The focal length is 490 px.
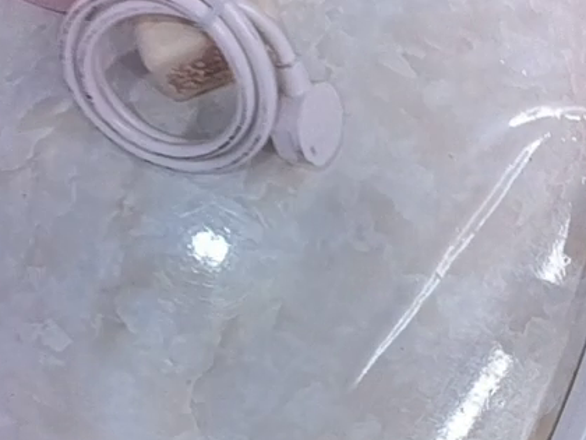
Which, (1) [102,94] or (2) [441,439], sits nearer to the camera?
(1) [102,94]

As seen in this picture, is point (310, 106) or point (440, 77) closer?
point (310, 106)

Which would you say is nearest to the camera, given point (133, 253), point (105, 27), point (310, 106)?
point (105, 27)

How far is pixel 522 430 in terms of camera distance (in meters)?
0.23

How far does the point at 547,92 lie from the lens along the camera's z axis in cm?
23.9

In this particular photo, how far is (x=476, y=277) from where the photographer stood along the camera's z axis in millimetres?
233

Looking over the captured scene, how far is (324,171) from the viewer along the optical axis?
233 millimetres

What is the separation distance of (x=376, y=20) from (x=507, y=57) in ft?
0.24

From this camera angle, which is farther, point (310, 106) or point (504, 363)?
point (504, 363)

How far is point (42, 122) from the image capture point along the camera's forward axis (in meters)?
0.23

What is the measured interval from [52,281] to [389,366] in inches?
6.81

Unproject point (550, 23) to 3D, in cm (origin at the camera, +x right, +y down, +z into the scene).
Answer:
(14.5, -11.5, 24.1)

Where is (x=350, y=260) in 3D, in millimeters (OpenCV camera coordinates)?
(27, 19, 231)

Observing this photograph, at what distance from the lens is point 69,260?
0.23 m

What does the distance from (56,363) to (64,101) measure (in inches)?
5.25

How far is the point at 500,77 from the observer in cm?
23.8

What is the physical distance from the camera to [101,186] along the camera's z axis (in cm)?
22.9

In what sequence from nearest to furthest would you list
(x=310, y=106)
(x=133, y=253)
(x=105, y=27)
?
(x=105, y=27)
(x=310, y=106)
(x=133, y=253)

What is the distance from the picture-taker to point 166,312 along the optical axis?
0.23 m

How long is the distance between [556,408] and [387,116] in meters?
0.18

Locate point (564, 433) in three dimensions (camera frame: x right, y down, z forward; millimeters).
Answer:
(145, 112, 218)

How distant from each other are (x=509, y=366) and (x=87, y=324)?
216mm

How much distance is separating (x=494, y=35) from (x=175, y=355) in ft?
0.77
